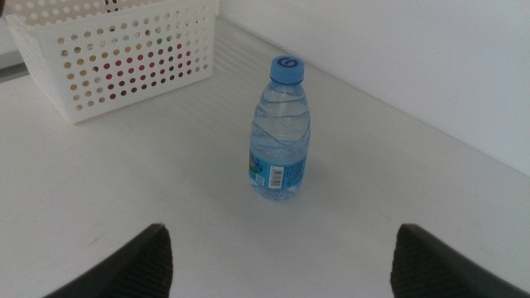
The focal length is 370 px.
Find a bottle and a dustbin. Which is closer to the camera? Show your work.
Bottle: at (280, 132), depth ≈ 37.0 cm
Dustbin: at (124, 57), depth ≈ 50.2 cm
Comparison: 37.0 < 50.2
Closer: bottle
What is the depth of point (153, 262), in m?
0.101
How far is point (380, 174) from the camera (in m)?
0.479
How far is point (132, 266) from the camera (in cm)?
8.9
